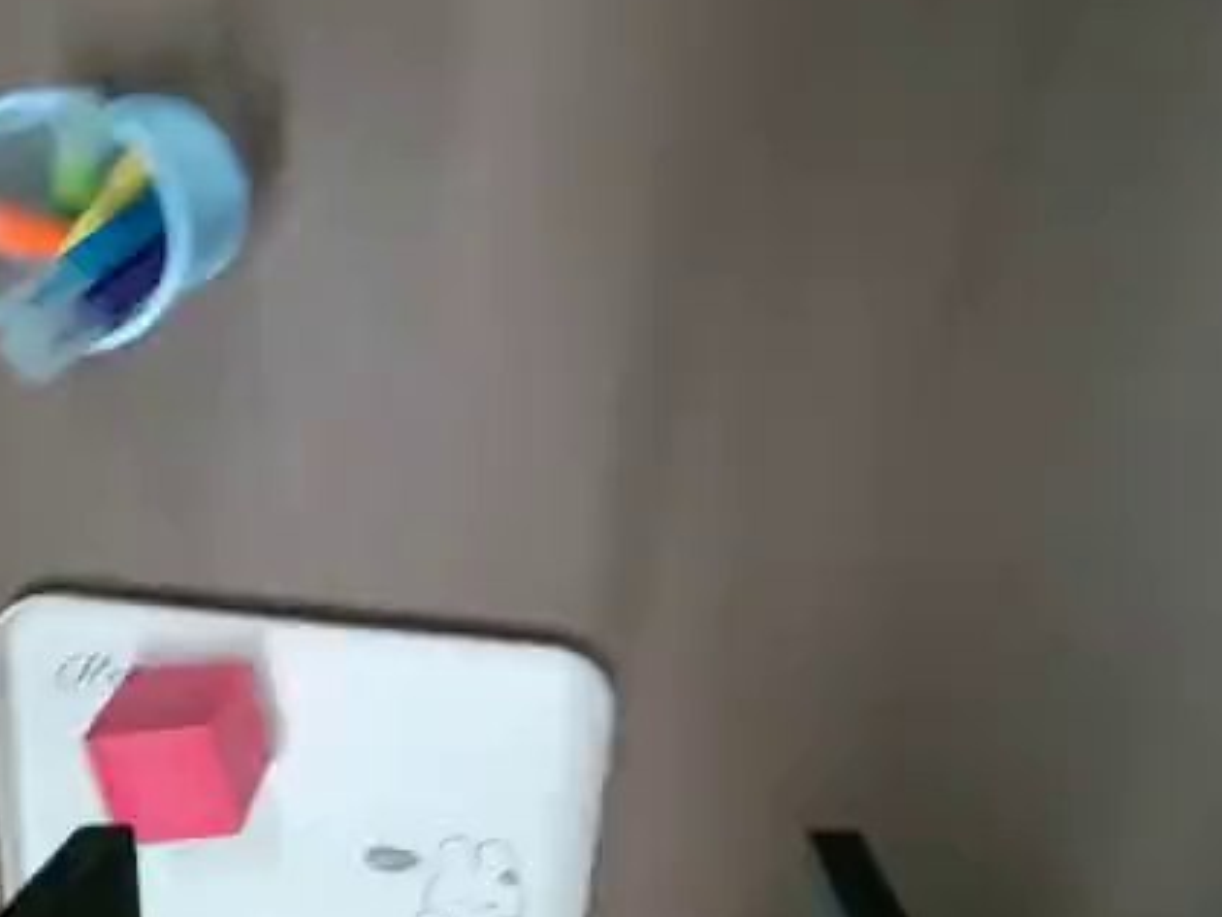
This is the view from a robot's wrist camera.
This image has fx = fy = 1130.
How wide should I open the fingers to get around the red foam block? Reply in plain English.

It's about 90 mm across.

